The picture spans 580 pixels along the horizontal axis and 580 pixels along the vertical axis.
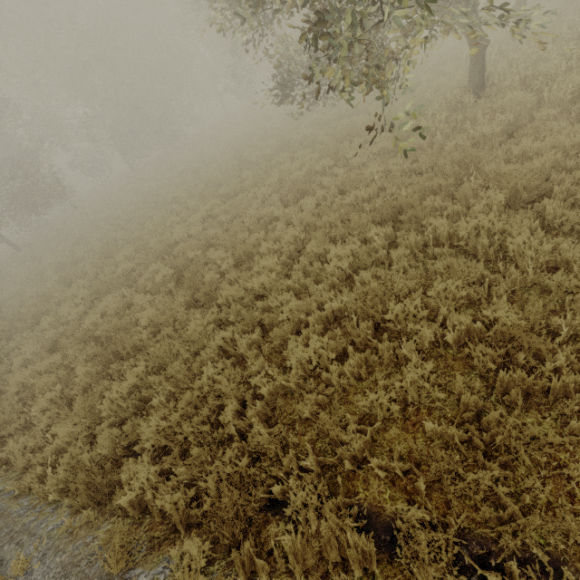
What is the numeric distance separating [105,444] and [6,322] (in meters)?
10.2

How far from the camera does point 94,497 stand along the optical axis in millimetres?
4180

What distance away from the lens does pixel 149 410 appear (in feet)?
17.7

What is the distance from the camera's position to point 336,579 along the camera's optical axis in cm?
268

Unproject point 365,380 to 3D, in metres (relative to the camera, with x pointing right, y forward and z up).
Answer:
(1.08, 4.13, -1.28)

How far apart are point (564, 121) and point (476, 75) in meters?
3.57

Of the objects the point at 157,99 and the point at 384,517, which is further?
the point at 157,99

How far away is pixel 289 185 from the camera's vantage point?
943 centimetres

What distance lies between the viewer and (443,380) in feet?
11.3

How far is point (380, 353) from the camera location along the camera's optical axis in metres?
4.20

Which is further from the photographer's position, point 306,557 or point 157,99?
point 157,99

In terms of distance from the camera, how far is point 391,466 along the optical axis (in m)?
3.12

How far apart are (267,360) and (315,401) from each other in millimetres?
1362

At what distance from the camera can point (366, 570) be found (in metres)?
2.72

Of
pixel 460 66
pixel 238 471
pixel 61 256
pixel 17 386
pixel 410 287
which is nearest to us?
pixel 238 471

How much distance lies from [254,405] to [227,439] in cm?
62

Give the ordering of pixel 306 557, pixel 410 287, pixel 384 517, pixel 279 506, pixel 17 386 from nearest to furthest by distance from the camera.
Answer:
pixel 306 557 < pixel 384 517 < pixel 279 506 < pixel 410 287 < pixel 17 386

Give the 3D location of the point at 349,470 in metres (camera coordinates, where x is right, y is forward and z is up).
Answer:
(0.70, 3.40, -2.12)

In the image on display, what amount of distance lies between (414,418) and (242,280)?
4402mm

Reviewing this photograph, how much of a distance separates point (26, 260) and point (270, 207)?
1908 cm

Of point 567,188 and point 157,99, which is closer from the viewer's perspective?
point 567,188

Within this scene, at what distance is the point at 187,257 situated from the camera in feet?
30.4
